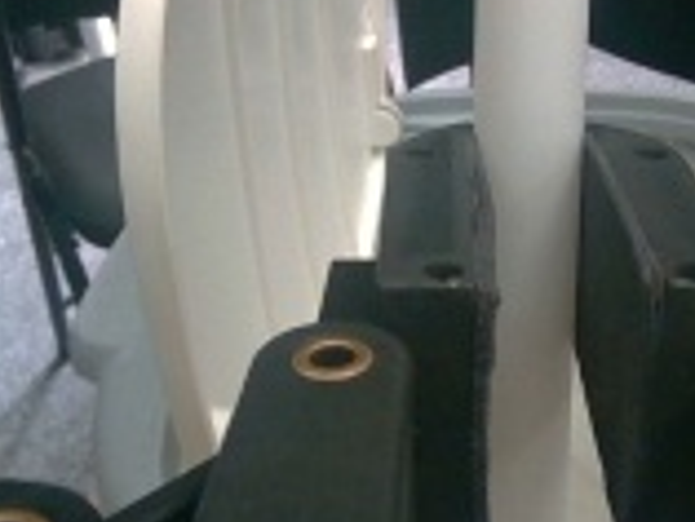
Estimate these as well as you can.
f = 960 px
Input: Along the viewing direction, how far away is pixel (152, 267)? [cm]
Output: About 13.2 centimeters
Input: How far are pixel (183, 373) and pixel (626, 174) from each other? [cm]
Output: About 7.7 centimeters
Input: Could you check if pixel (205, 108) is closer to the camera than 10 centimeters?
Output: No
